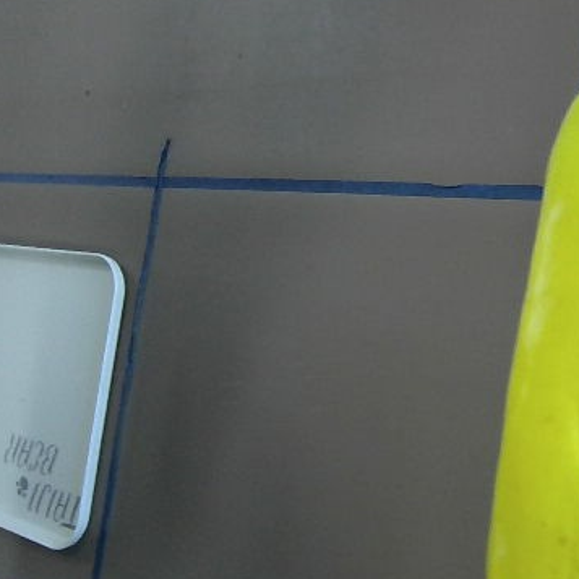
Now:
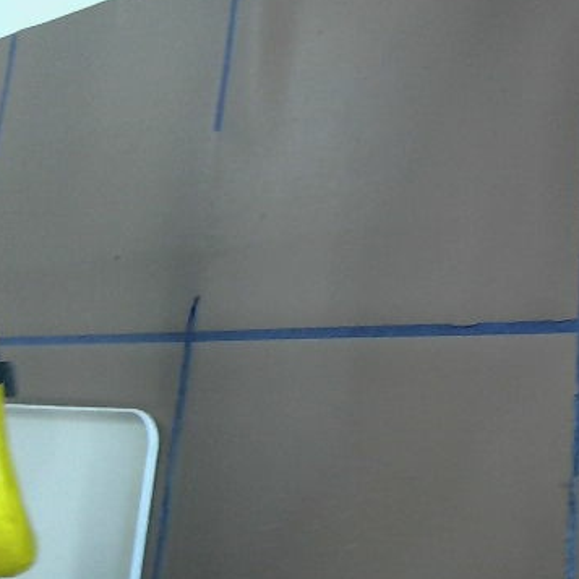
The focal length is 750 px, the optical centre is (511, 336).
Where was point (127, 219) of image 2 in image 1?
[98, 50]
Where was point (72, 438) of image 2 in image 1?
[38, 281]
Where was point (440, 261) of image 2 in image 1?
[426, 114]
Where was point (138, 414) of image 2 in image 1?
[104, 259]
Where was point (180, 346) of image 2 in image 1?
[150, 191]
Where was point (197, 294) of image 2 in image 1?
[169, 137]
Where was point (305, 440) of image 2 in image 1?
[274, 297]
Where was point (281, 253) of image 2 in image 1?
[258, 96]
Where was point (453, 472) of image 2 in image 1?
[423, 341]
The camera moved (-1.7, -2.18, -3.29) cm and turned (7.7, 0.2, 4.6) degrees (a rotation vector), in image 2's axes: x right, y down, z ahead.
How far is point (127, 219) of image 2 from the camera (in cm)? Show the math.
Match in image 1: (98, 50)
Lens distortion: small
Without the rotation = (98, 50) rotated by (-7.7, -0.2, -4.6) degrees = (93, 192)
Disparity in x = 93 − 127 = -34 px
Pixels from centre = 93 − 511 = -418 px
Depth = (focal length × move right − pixels from centre × move ahead) / disparity = (750 × (-1.7) − (-418) × (-3.29)) / (-34) = (-1275 − 1375.22) / (-34) = -2650.22 / (-34) = 77.9 cm
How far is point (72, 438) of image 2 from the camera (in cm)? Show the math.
Match in image 1: (38, 281)
Lens distortion: small
Without the rotation = (38, 281) rotated by (-7.7, -0.2, -4.6) degrees = (34, 420)
Disparity in x = 34 − 72 = -38 px
Pixels from centre = 34 − 511 = -477 px
Depth = (focal length × move right − pixels from centre × move ahead) / disparity = (750 × (-1.7) − (-477) × (-3.29)) / (-38) = (-1275 − 1569.33) / (-38) = -2844.33 / (-38) = 74.9 cm
